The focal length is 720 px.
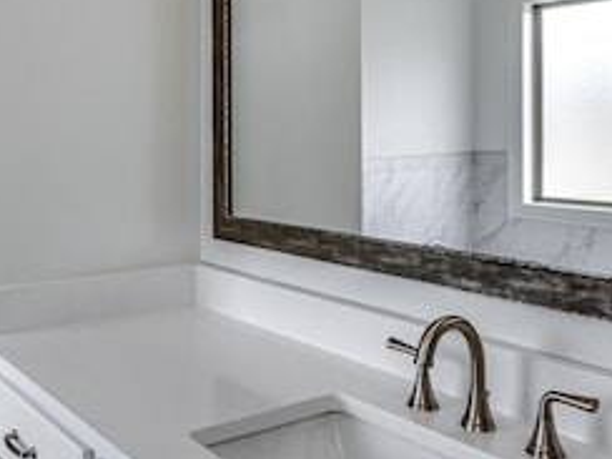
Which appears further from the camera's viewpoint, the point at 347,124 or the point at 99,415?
the point at 347,124

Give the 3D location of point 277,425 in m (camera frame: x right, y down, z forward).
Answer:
(-0.05, 0.28, 1.08)

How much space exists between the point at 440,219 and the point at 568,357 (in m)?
0.27

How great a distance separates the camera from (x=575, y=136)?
1.06m

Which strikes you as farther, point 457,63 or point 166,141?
point 166,141

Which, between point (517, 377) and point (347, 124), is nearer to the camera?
point (517, 377)

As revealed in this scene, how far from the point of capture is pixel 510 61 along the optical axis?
3.63 ft

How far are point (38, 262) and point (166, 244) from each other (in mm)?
313

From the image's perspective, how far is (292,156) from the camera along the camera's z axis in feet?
4.87

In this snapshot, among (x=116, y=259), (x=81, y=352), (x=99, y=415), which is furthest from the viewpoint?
(x=116, y=259)

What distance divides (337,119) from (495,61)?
36 cm

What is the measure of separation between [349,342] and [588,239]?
0.45m

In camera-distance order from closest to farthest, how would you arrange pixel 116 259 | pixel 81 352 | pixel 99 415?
1. pixel 99 415
2. pixel 81 352
3. pixel 116 259

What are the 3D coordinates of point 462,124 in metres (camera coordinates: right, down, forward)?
(0.23, -0.17, 1.17)

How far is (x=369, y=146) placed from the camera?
4.36 feet

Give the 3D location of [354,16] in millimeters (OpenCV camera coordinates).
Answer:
(85, -403, 1345)

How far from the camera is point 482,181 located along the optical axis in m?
1.15

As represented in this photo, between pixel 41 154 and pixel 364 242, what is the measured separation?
0.66m

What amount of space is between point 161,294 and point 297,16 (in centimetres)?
68

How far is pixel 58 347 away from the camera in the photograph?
50.9 inches

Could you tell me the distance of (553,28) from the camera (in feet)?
3.47

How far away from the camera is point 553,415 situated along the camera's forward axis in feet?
3.32

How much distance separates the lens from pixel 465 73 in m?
1.16
